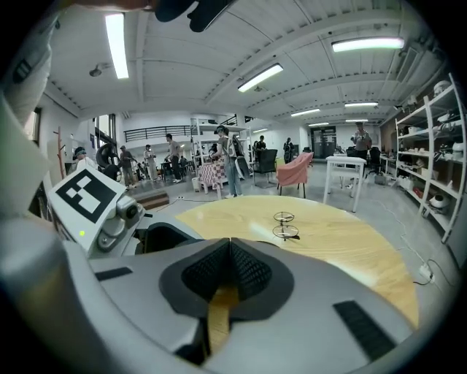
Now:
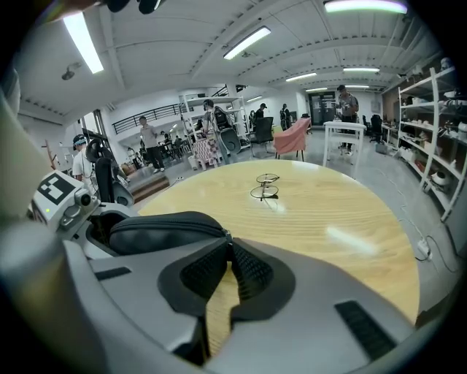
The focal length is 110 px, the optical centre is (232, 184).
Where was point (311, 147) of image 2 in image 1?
[312, 179]
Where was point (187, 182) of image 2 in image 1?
[201, 210]
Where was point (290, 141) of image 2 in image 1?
[292, 174]
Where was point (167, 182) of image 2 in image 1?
[167, 199]
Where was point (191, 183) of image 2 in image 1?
[205, 212]
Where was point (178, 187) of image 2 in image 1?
[189, 212]
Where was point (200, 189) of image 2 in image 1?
[216, 220]
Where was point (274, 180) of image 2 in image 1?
[290, 218]
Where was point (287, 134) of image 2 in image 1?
[290, 167]
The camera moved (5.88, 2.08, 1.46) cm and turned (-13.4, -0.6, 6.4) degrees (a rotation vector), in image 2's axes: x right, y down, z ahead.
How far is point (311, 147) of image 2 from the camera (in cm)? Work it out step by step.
In image 1: (312, 179)
Lens distortion: too large to triangulate
Estimated depth ≈ 294.4 cm
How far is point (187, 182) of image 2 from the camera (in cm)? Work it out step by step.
In image 1: (201, 210)
Lens distortion: small
Without the rotation = (201, 210) rotated by (13.4, 0.6, -6.4) degrees = (205, 187)
Disparity in x = 205 - 187 = 18 px
Pixels from centre = 205 - 232 = -27 px
Depth = (focal length · move right - pixels from centre · move ahead) / disparity = (110 · 5.88 - (-27) · 1.46) / 18 = (646.8 - (-39.42)) / 18 = 686.22 / 18 = 38.1 cm
